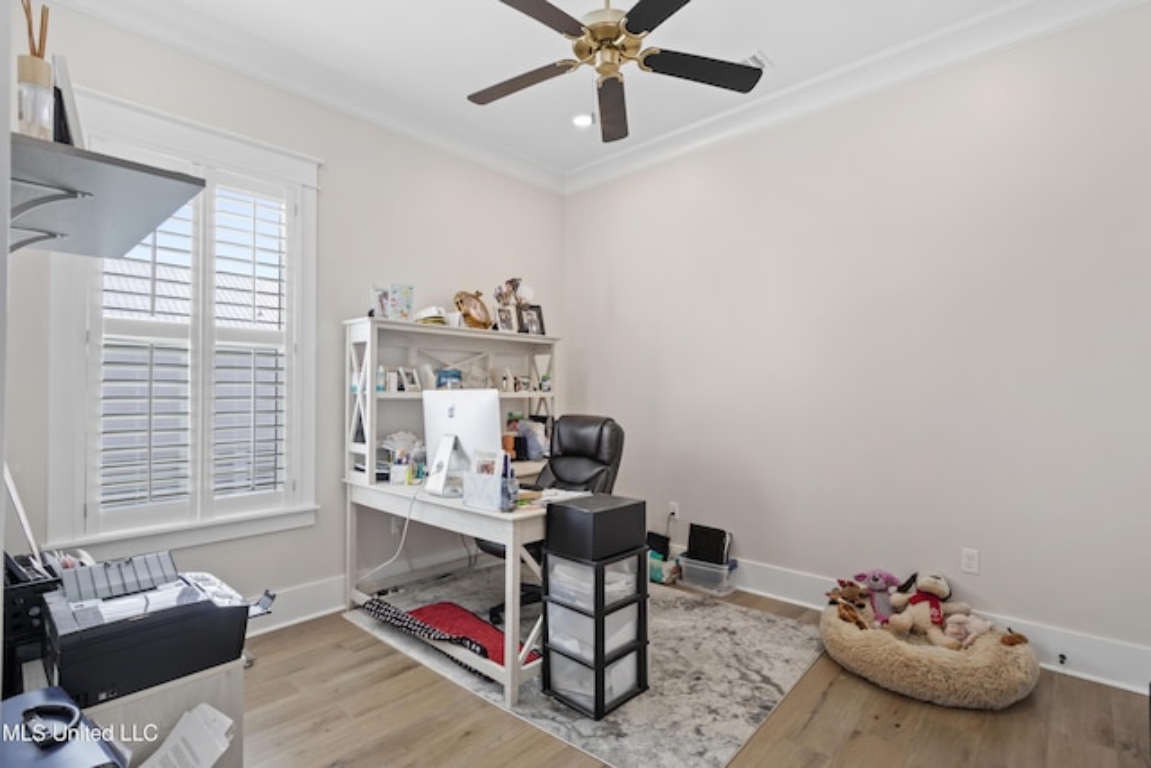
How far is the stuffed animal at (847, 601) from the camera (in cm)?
292.2
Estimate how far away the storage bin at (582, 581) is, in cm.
226.0
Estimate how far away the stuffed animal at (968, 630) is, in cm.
264.6
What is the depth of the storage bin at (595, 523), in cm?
226.4
